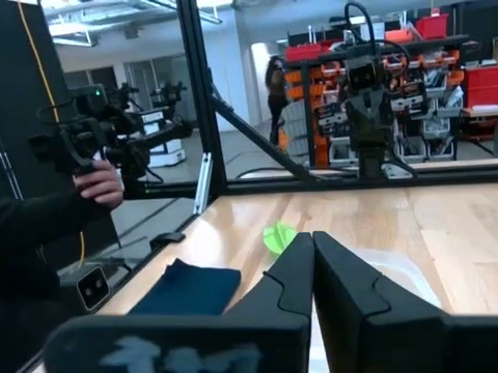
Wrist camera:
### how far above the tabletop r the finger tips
About 20.6 cm

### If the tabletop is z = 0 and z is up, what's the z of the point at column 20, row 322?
About 1.8 cm

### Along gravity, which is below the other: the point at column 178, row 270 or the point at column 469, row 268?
The point at column 469, row 268

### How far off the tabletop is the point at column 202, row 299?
About 1.7 cm

